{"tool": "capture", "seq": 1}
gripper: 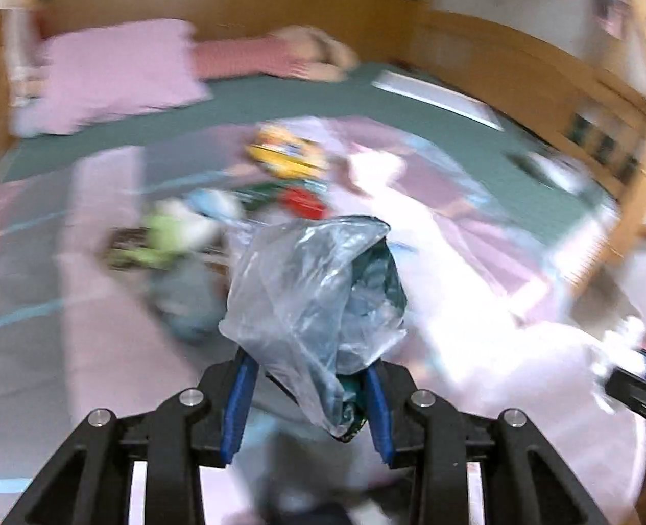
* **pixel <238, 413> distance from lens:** 7.6 cm.
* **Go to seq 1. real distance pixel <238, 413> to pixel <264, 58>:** 116.8 cm.
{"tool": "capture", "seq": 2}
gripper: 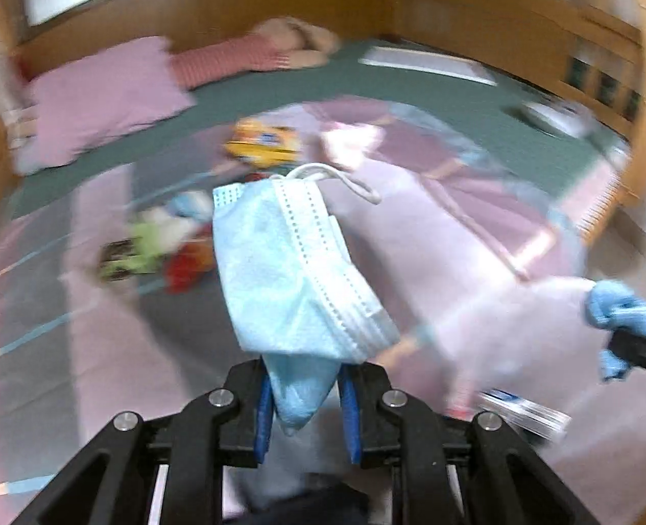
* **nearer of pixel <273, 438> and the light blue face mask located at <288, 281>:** The light blue face mask located at <288, 281>.
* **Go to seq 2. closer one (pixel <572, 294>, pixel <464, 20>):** Pixel <572, 294>.
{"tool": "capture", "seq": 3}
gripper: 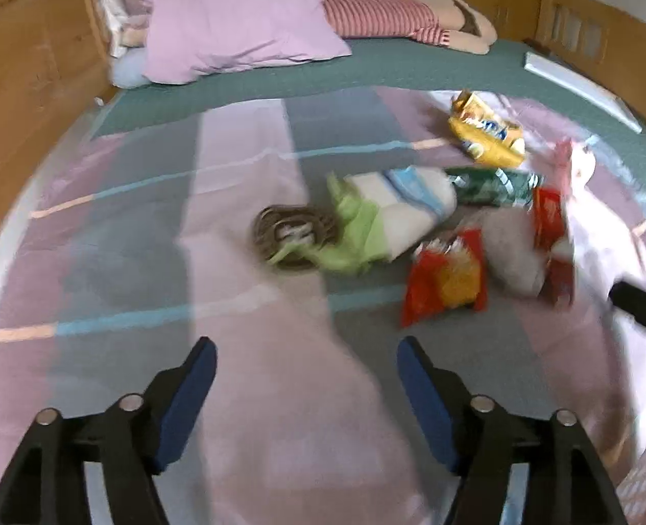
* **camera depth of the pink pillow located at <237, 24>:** 55.7 cm.
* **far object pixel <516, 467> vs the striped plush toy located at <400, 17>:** The striped plush toy located at <400, 17>.
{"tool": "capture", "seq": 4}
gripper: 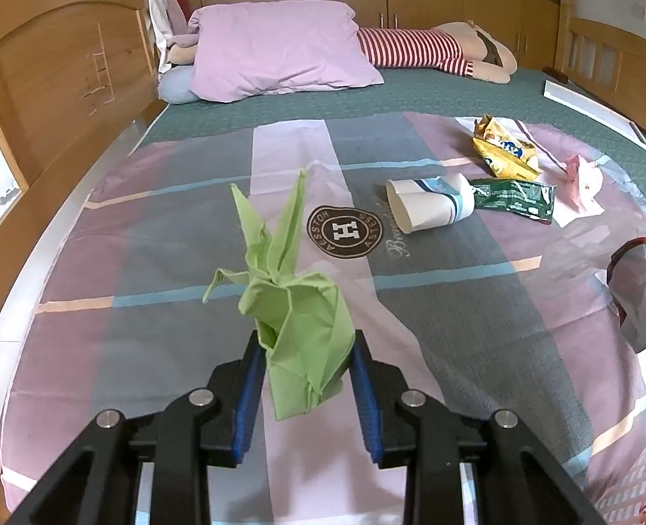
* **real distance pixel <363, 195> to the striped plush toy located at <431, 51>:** 85.0 cm.
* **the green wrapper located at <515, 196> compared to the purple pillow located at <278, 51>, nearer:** The green wrapper.
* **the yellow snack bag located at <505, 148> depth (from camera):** 38.8 cm.
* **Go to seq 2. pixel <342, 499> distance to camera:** 19.8 cm.
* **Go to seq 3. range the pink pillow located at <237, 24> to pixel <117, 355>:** 72.3 cm.
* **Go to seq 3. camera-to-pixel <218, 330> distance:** 22.5 cm.
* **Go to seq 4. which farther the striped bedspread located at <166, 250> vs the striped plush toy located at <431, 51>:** The striped plush toy.
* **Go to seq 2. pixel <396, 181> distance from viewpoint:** 45.3 cm.
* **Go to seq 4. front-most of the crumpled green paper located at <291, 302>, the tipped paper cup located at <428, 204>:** The crumpled green paper.
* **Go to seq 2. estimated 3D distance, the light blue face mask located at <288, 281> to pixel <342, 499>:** 21.5 cm.
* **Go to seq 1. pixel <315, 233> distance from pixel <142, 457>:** 7.8 cm.
